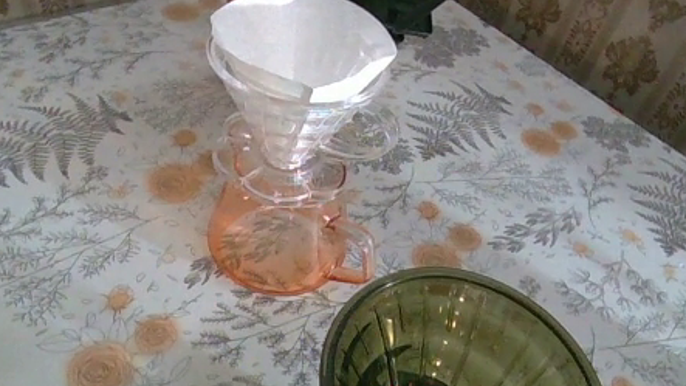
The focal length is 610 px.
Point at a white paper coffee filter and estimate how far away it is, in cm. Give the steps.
Pixel: (307, 45)
Endpoints: (210, 17), (386, 67)
Apparent span = √((386 − 210)² + (67 − 17)²) = 183 px
Actual span ≈ 10.3 cm
Distance from the camera = focal length × actual span / apparent span = 610 × 10.3 / 183 = 34.3 cm
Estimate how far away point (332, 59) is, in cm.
36.0
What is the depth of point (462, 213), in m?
0.52
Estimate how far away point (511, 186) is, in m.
0.56
